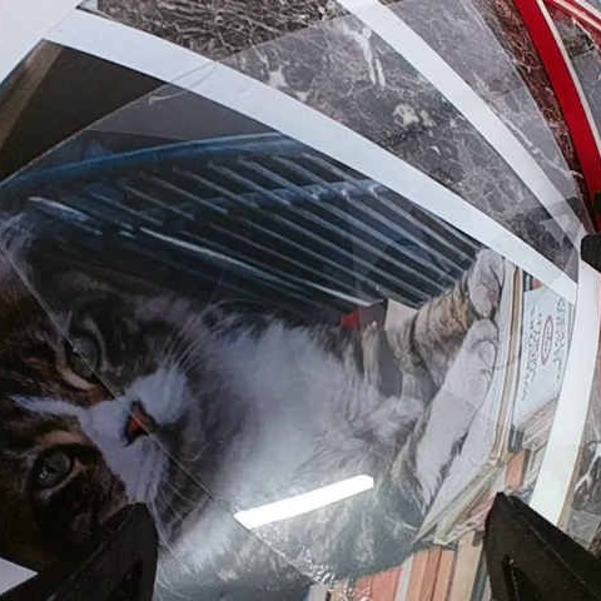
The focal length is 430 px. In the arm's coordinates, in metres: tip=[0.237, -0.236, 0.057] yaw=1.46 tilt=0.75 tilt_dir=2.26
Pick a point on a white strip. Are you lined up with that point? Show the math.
White strip: at (311, 501)
Where the gripper would land if lowered straight down: (250, 483)
Gap right in the image ≈ 0.022 m
Gap up in the image ≈ -0.011 m
Image right, in the arm's axes = (cos(yaw), sin(yaw)) = (cos(1.46), sin(1.46)) = (0.111, 0.994)
Image up, in the arm's axes = (-sin(yaw), cos(yaw)) = (-0.994, 0.111)
Move = gap right × image right + gap up × image up = 0.022 × (0.111, 0.994) + (-0.011) × (-0.994, 0.111) = (0.013, 0.021) m
New position = tip + move = (0.237, -0.236) + (0.013, 0.021) = (0.250, -0.215) m
Length of the move = √(0.013² + 0.021²) = 0.025 m
Lined up (within 0.02 m)? 0.025 ≥ 0.02, so no
